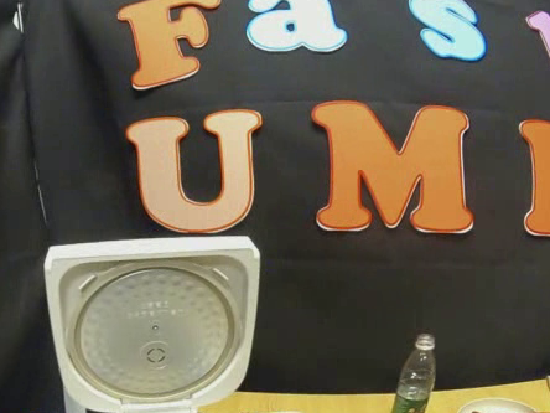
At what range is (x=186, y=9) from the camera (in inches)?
35.75

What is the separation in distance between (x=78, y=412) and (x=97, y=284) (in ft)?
3.000

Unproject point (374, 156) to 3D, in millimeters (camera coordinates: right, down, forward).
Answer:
(224, -125, 851)

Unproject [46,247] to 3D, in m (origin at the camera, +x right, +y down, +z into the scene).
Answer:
(-0.614, 0.116, 0.935)

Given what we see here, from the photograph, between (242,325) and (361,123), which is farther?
(361,123)

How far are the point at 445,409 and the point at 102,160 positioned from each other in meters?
1.061

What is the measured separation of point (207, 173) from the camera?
0.906m

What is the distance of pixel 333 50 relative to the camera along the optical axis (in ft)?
2.862

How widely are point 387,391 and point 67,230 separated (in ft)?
3.141

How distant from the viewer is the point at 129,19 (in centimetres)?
92.3

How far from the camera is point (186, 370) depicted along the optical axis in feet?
1.470

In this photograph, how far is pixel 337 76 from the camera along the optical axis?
0.870 meters

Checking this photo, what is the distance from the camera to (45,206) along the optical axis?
3.106ft

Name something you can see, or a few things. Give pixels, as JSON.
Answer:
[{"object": "water bottle", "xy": [411, 390]}]

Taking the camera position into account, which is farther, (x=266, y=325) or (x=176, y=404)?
(x=266, y=325)

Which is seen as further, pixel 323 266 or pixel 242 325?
pixel 323 266

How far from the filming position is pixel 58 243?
0.947 meters

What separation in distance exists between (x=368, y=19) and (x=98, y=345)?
96.1 centimetres
